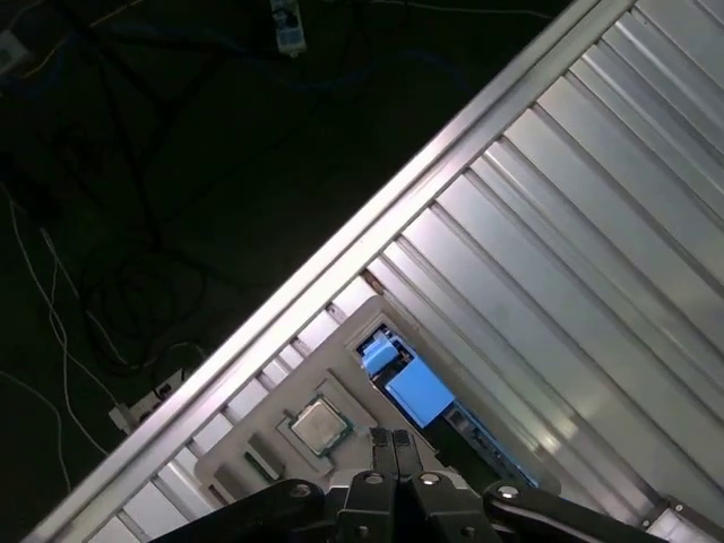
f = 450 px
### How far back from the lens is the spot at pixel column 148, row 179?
121.5 cm

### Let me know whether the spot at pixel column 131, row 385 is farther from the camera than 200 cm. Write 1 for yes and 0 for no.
0

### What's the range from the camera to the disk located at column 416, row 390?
20.6 cm

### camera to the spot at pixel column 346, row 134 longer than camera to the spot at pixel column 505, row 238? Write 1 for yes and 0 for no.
1

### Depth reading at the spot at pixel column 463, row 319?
36.6 cm

